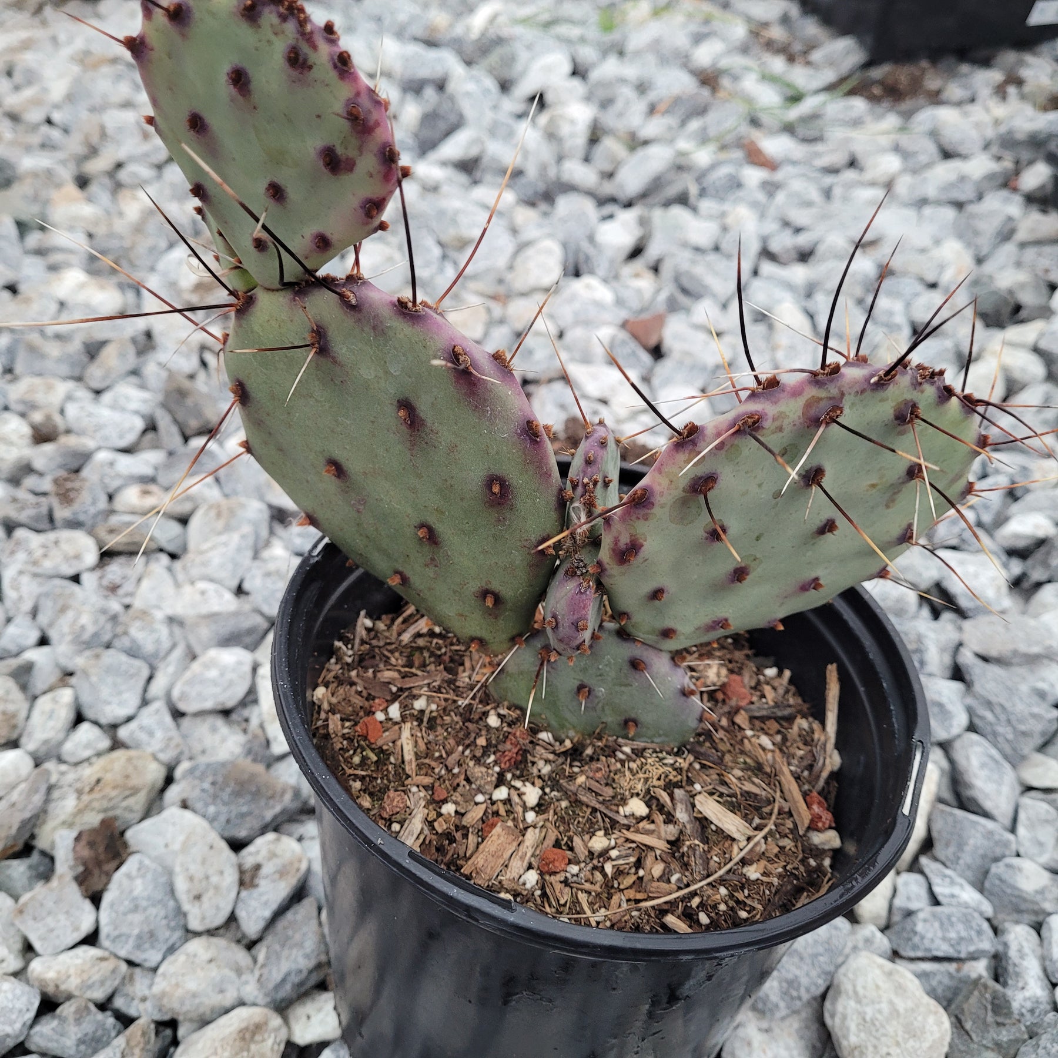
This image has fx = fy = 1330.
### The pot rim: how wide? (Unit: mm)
138 millimetres

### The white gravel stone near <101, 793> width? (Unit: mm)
24 millimetres

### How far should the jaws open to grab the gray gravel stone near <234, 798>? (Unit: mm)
27 millimetres

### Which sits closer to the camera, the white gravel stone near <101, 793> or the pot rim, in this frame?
the pot rim

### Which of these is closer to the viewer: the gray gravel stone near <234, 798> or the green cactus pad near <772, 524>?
the green cactus pad

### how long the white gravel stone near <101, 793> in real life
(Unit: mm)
46 millimetres

